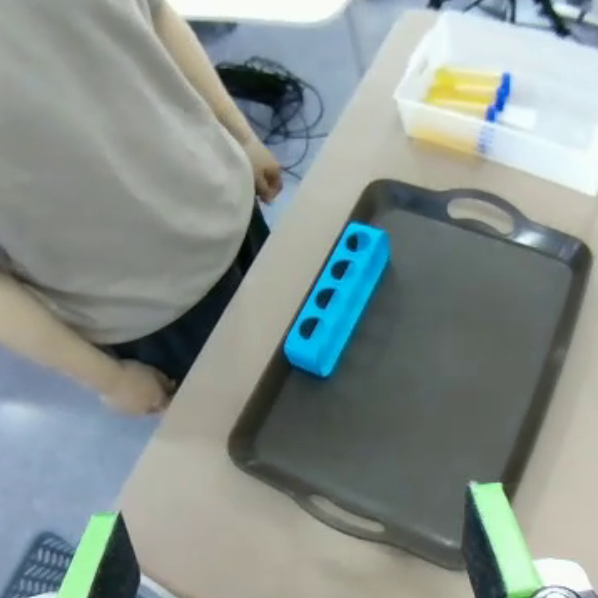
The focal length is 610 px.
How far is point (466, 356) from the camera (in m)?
0.618
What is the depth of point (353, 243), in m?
0.660
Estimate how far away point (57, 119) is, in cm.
52.4
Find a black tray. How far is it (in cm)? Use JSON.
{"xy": [455, 388], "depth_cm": 60.8}
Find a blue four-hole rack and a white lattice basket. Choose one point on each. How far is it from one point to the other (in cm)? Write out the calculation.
Blue four-hole rack: at (338, 296), depth ≈ 63.5 cm
White lattice basket: at (521, 154), depth ≈ 66.5 cm
Difference in the image plane ≈ 30.2 cm
Depth difference = 66.5 - 63.5 = 3.0 cm
Total distance = √(difference in the image plane² + depth difference²) = √(30.2² + 3.0²) = 30.3 cm
